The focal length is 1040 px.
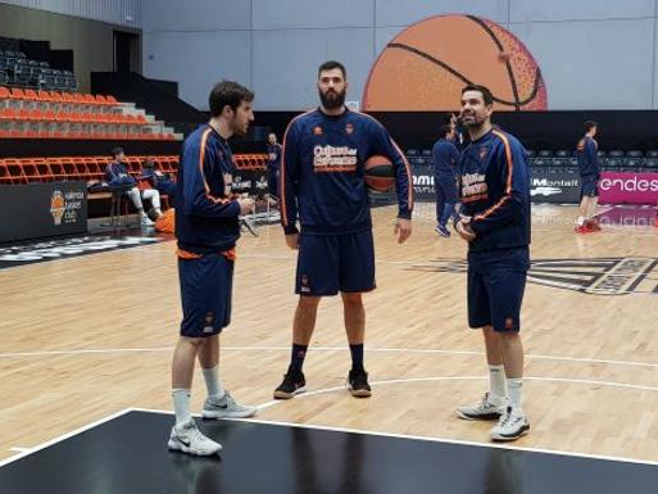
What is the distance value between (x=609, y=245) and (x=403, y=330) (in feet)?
23.7

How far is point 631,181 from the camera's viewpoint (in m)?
23.5

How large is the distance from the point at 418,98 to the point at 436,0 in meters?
2.60

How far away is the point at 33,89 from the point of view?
2246 cm

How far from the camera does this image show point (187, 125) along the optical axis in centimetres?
2556

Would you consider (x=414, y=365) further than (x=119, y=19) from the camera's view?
No

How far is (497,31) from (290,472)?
23364mm

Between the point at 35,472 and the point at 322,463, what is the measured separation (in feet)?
4.25

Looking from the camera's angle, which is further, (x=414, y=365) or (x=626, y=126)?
(x=626, y=126)

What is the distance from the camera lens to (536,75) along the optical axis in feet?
87.2

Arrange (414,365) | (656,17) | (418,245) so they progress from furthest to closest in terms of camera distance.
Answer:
1. (656,17)
2. (418,245)
3. (414,365)

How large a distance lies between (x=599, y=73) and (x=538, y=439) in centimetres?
2238

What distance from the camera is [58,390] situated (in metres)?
6.36

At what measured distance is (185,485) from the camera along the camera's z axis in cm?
450

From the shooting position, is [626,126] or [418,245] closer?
[418,245]

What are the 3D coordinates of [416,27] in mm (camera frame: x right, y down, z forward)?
(2302, -5787, 27404)

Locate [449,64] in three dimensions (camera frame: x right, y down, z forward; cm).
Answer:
(311, -470, 2682)

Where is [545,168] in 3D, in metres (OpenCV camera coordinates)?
(5.31, -1.92, 25.41)

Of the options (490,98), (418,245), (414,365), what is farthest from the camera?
(418,245)

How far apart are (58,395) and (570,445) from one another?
3014 millimetres

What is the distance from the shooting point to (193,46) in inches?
1177

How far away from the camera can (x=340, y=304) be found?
9.73 m

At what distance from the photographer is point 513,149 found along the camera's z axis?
17.3 feet
